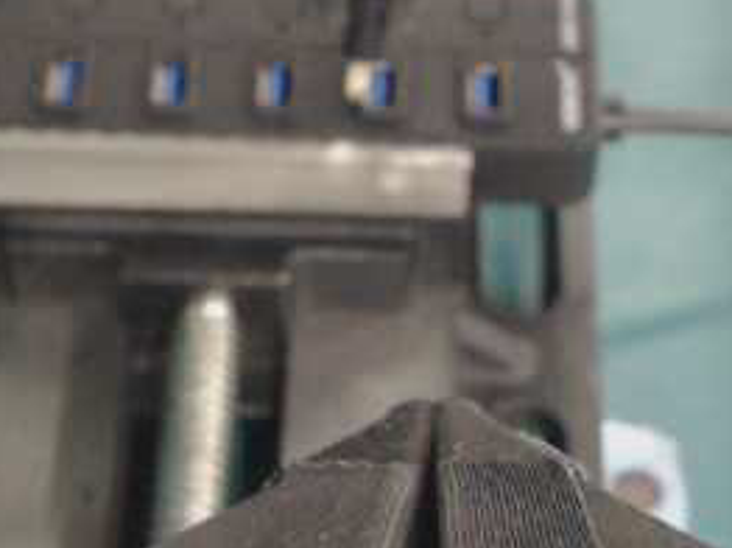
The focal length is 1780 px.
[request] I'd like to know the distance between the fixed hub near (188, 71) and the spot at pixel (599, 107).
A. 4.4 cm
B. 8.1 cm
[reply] B
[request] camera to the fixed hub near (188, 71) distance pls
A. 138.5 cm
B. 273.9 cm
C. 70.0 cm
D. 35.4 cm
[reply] D
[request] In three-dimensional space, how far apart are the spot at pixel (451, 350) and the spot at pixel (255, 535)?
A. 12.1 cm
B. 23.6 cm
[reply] B
